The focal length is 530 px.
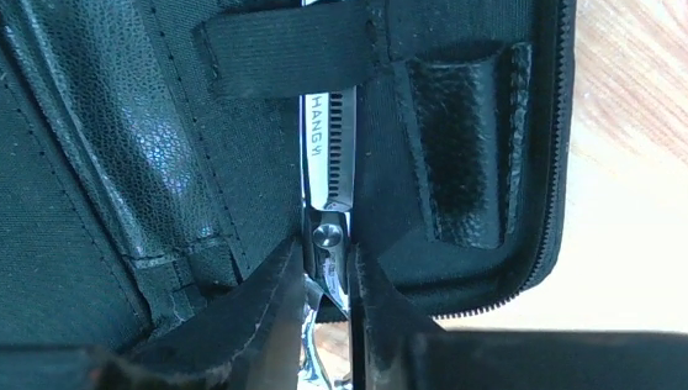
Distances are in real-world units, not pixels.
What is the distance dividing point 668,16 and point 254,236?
0.116 m

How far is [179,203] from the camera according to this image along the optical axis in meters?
0.135

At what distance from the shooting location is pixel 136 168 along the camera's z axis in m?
0.129

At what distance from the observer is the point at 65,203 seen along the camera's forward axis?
5.10 inches

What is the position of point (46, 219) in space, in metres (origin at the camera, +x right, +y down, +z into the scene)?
(-0.074, 0.006, 0.130)

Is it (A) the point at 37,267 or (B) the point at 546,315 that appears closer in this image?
(A) the point at 37,267

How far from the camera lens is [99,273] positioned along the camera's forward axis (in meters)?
0.142

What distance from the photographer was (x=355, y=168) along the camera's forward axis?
0.433 ft

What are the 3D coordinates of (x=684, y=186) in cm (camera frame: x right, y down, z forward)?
(9.8, -0.2, 15.1)

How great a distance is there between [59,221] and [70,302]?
27mm

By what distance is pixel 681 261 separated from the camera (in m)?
0.167

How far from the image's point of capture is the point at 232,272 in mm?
149

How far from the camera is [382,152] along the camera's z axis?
12.9 centimetres

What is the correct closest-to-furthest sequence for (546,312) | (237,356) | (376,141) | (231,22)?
(237,356) < (231,22) < (376,141) < (546,312)

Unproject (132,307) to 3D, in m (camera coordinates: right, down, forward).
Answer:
(-0.060, 0.032, 0.150)

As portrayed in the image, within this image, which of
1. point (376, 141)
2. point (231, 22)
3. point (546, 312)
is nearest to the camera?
point (231, 22)

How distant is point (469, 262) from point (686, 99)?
0.070 m

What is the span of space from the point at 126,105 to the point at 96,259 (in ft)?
0.148

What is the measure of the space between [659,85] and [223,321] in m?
0.120

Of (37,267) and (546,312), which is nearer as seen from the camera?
(37,267)

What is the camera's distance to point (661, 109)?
5.38 inches

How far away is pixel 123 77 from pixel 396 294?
2.98 inches

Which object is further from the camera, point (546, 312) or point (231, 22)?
point (546, 312)
